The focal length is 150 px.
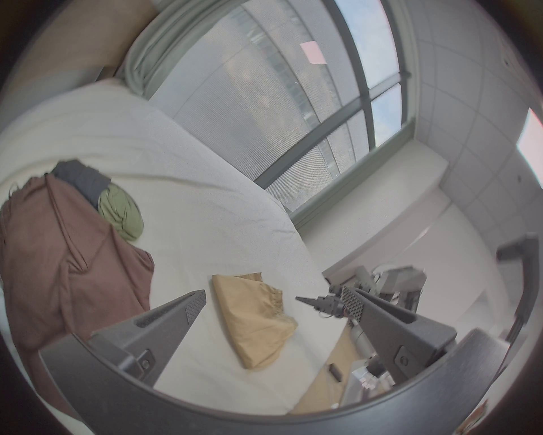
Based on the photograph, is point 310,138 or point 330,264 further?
point 330,264

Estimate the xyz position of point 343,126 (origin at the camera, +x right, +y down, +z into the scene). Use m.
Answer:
(0.819, -1.042, 1.400)

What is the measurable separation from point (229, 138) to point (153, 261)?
1226 millimetres

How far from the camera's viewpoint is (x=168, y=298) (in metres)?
0.239

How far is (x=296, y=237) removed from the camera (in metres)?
1.348

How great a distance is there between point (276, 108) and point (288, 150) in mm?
477

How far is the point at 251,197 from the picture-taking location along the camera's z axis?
106.1cm

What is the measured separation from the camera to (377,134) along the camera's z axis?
1.634 meters

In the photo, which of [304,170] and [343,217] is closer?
[304,170]

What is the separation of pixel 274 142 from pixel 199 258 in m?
1.356

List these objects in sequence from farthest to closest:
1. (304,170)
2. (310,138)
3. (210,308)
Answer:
(304,170) > (310,138) > (210,308)

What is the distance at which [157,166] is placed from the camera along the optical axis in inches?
16.76

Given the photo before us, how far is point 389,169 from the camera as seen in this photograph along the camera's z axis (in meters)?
1.825

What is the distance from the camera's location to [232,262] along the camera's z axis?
472mm

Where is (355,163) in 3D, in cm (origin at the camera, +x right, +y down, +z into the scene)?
(115.2, -74.5, 178.0)

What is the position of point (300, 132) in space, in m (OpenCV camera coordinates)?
(0.312, -0.901, 1.406)

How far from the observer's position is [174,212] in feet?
1.290

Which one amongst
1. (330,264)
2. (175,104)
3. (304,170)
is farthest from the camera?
(330,264)

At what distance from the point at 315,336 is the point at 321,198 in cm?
169.5

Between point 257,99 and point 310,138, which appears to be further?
point 310,138

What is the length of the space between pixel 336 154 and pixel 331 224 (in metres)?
0.996

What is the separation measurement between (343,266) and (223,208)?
95.04 inches

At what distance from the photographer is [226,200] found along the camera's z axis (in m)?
0.721
